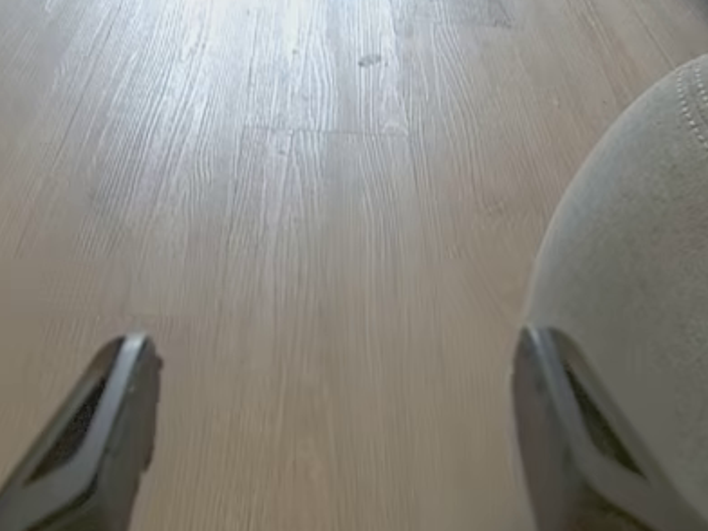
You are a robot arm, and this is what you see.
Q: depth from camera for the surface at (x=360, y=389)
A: 67.1 cm
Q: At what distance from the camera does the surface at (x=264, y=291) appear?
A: 74.5 cm
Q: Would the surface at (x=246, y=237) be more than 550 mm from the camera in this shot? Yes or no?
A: yes
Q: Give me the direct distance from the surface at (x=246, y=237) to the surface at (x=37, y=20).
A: 50.6 cm
